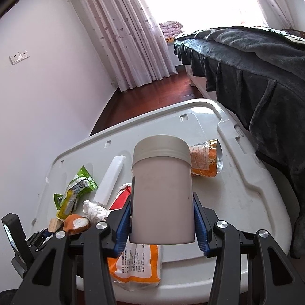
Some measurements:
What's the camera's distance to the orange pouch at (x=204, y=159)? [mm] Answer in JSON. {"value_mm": 187}
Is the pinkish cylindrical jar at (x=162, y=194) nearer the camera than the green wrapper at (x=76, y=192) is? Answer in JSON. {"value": true}
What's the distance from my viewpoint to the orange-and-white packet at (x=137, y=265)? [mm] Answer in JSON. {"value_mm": 140}
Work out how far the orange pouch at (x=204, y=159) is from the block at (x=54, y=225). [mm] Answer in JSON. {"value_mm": 324}
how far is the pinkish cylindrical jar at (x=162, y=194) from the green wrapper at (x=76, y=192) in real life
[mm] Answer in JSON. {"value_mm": 280}
